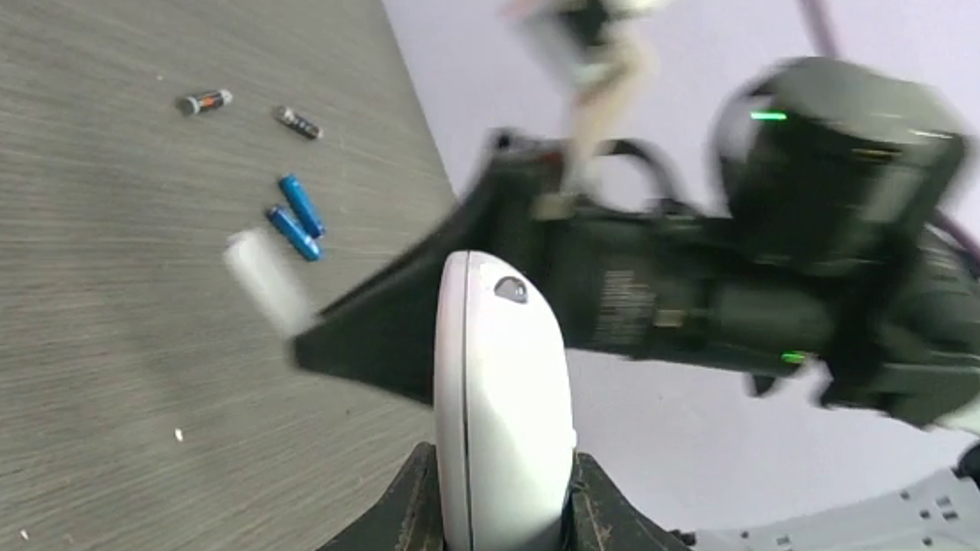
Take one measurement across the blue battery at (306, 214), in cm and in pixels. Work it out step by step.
Physical size ≈ 4.3 cm
Edges: (284, 176), (320, 237)
Apparent size = √((320 - 284)² + (237 - 176)²) = 71 px
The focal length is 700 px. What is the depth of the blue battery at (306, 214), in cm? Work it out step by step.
Distance = focal length × physical size / apparent size = 700 × 4.3 / 71 = 42.4 cm
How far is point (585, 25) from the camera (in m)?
0.220
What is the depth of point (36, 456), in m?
0.237
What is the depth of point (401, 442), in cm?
48.0
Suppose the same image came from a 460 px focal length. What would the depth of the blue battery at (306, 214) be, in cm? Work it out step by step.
Distance = focal length × physical size / apparent size = 460 × 4.3 / 71 = 27.9 cm
